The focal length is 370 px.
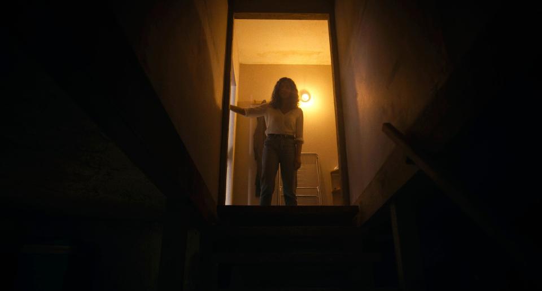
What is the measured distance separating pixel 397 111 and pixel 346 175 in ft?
4.77

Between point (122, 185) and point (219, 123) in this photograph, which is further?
point (219, 123)

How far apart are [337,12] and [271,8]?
2.35 ft

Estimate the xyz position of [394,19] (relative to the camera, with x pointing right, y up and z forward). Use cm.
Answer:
(65, 67, 197)

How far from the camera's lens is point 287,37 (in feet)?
17.9

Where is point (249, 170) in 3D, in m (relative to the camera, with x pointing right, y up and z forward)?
(-0.29, -0.34, 5.18)

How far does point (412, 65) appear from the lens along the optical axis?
1703 mm

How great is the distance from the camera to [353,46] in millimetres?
3018

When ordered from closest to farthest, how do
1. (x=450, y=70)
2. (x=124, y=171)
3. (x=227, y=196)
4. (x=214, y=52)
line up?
(x=450, y=70) → (x=124, y=171) → (x=214, y=52) → (x=227, y=196)

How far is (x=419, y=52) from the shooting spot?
1614mm

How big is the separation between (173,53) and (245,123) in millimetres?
3798

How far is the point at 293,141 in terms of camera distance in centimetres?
364

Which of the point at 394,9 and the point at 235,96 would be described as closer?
the point at 394,9

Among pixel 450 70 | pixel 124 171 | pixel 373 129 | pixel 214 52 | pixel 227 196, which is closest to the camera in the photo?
pixel 450 70

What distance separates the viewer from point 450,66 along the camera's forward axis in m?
1.31

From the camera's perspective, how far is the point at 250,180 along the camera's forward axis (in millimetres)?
5109

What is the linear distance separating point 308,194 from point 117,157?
3.71 meters

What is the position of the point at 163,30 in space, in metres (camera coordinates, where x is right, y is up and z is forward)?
(-0.44, 0.47, 1.52)

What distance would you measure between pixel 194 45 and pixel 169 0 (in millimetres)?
518

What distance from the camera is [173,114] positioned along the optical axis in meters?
1.67

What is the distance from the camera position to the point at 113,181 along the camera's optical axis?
2.04 m

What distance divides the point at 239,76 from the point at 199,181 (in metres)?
3.87

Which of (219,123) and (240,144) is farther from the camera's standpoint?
(240,144)
